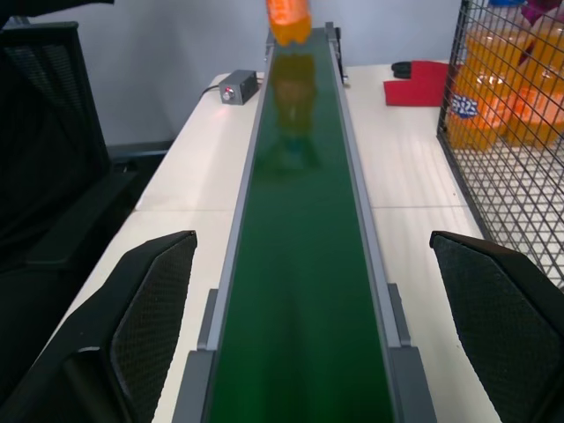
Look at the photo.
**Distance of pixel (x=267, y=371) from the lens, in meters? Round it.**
0.16 meters.

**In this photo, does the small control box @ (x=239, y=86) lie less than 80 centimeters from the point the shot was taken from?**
Yes.

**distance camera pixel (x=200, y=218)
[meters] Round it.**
0.38 meters.

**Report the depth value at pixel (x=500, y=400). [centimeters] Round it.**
7 centimeters.

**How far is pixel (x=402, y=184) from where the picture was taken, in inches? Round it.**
15 inches.

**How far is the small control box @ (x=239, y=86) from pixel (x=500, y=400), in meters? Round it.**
0.54 meters.

